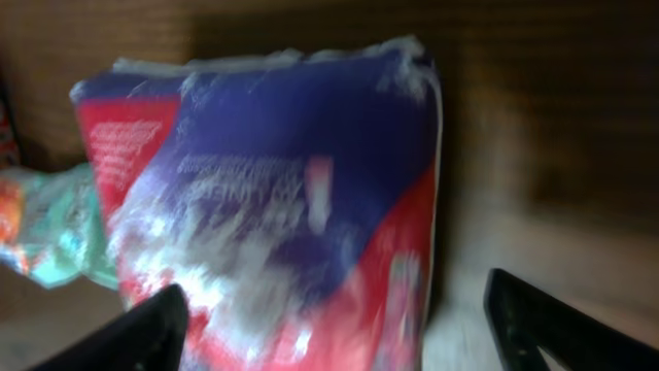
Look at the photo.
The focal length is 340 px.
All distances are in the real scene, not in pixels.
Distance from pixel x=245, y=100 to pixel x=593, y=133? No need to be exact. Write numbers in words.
ten centimetres

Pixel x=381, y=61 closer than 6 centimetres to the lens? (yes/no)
no

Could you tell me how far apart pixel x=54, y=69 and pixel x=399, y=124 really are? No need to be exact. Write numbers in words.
twenty-five centimetres

